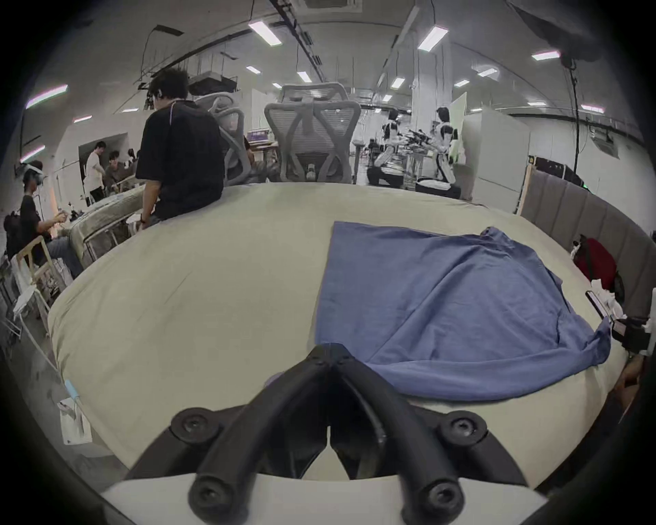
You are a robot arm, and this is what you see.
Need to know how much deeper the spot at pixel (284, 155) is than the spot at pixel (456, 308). About 0.818 m
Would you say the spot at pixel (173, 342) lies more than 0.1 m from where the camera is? Yes
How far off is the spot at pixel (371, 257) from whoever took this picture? About 0.356 m
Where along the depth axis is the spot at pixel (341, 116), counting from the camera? About 0.816 m
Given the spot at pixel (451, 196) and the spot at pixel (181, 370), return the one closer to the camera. The spot at pixel (181, 370)
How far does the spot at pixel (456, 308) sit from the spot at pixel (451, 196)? About 2.923 m
